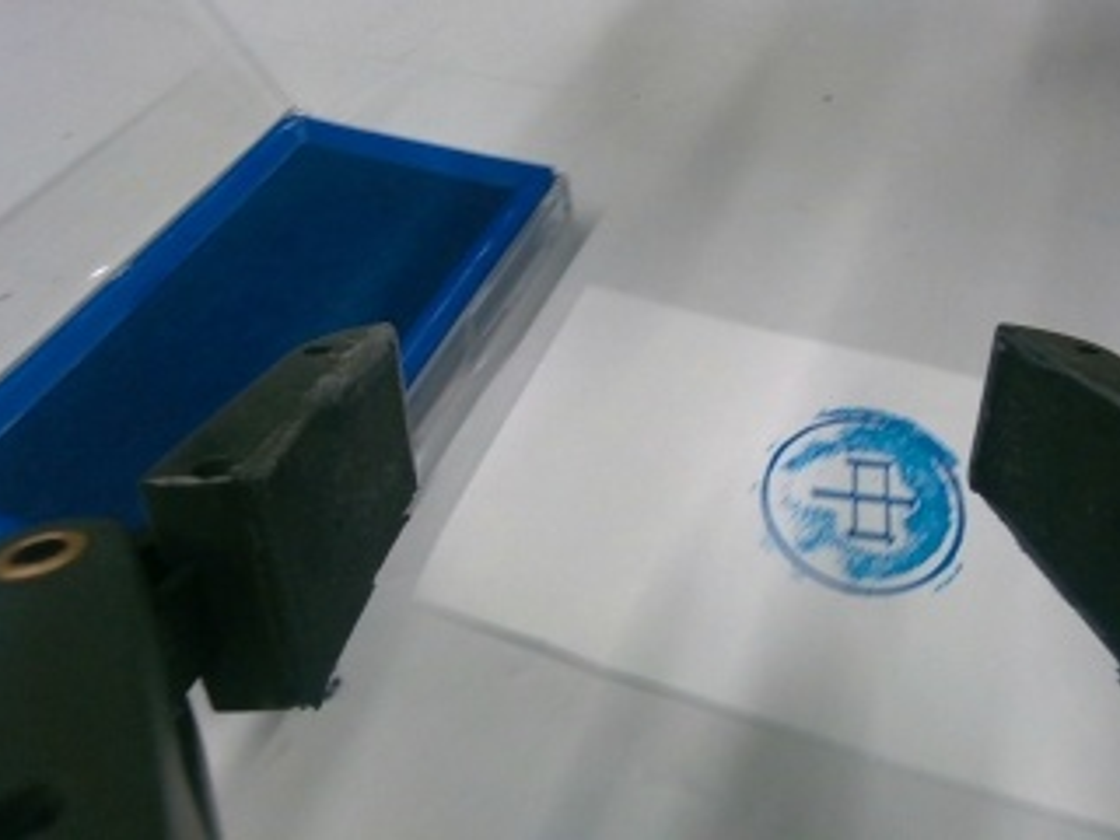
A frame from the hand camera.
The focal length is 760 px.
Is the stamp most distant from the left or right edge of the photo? Left.
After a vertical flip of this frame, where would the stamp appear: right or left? Right.
